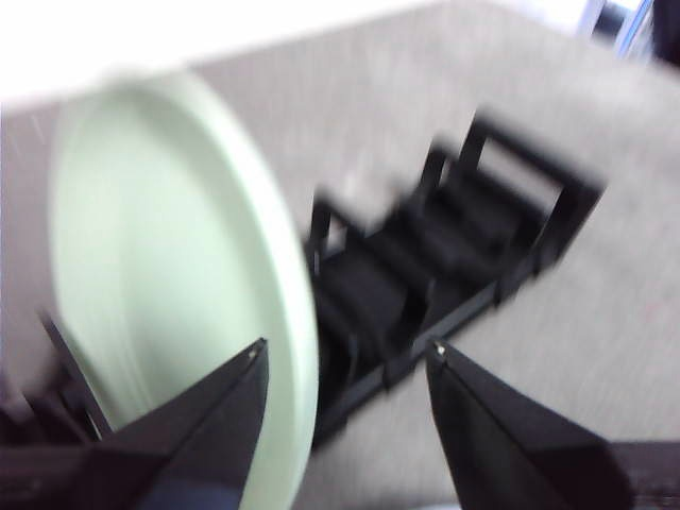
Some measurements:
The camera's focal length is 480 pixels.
The rack at x=446, y=243 has a depth from the camera of 37.7cm.
The segment joining the rack at x=446, y=243 and the green plate at x=170, y=243 has a length of 22.2cm.
The surface at x=483, y=230 and the green plate at x=170, y=243 differ in depth, and the closer of them is the green plate at x=170, y=243.
